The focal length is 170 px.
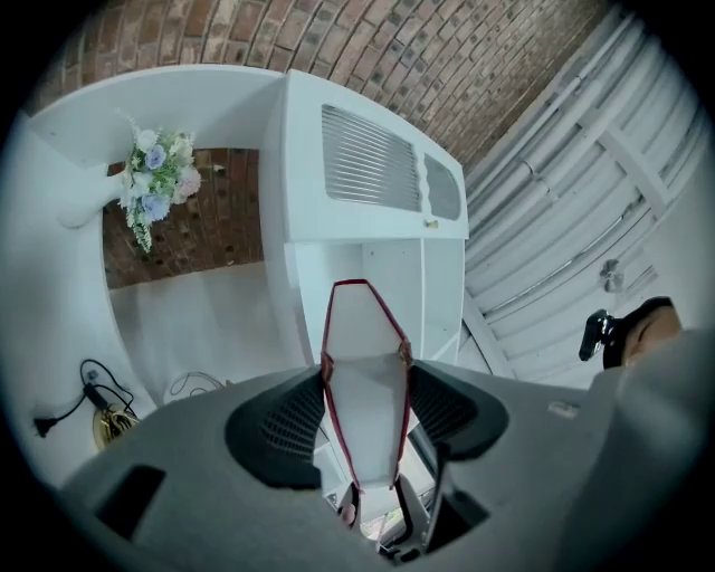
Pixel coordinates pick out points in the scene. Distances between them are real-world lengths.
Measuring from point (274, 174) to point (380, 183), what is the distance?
0.634 feet

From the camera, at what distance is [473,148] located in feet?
2.63

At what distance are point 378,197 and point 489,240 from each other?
3.881 ft

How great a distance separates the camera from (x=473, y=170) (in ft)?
3.29

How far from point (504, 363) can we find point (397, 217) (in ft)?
6.42

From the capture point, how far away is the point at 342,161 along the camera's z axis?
9.70 inches

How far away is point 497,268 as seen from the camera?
1.40 m

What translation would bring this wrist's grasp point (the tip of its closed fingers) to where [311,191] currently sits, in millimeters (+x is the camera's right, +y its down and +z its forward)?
(-76, -181, 102)

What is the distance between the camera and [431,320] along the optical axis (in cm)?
75.7

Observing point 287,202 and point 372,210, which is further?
point 372,210

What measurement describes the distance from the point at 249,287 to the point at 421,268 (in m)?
0.83

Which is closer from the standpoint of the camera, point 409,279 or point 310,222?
point 310,222

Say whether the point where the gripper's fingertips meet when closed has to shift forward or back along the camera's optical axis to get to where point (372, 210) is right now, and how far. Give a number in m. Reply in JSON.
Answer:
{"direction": "forward", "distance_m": 0.169}

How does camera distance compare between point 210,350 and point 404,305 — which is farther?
point 210,350

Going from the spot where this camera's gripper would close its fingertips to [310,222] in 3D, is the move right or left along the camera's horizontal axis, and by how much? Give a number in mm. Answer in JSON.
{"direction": "left", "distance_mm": 76}

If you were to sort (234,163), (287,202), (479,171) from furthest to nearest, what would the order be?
(479,171) > (234,163) > (287,202)

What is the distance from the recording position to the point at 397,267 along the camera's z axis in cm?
48.2

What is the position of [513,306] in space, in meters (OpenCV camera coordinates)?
(1.525, 0.231, 1.330)

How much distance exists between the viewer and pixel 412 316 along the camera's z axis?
46.3cm

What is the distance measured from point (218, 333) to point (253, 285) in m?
0.30

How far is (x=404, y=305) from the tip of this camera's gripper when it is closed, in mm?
389

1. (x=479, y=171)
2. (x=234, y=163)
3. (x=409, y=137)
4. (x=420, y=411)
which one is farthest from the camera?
(x=479, y=171)

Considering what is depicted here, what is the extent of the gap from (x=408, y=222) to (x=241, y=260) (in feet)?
2.87

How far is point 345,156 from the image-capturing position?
249 mm

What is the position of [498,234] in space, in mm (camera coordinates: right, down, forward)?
(1004, -359, 994)

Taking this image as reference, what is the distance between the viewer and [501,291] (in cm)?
140.8

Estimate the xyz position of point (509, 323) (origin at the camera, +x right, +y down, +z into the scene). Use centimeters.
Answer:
(153.1, 40.9, 136.5)
